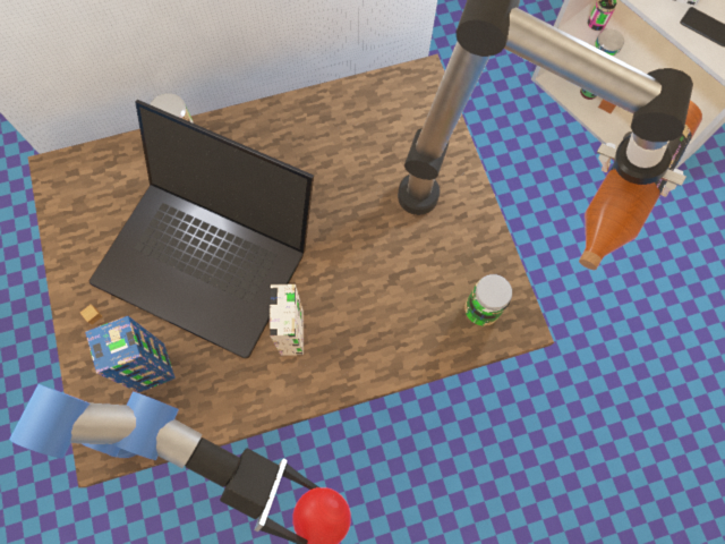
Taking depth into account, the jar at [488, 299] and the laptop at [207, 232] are 57cm apart.
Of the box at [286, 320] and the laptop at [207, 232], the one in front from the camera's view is the box.
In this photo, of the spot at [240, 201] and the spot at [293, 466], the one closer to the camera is the spot at [240, 201].
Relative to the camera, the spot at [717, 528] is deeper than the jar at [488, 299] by 76cm.
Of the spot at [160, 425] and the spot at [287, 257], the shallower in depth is the spot at [160, 425].
